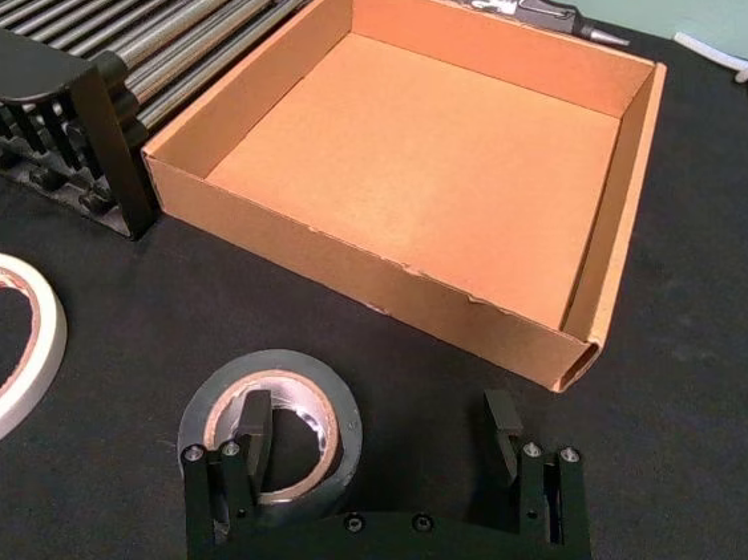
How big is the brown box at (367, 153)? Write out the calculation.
Physical span: about 19.9 cm
Endpoints: (196, 101), (629, 234)
Span in pixels = sqrt((629 - 196)^2 + (234 - 101)^2) = 453 px
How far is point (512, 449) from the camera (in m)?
0.159
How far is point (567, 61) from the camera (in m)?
0.310
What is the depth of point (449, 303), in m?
0.197
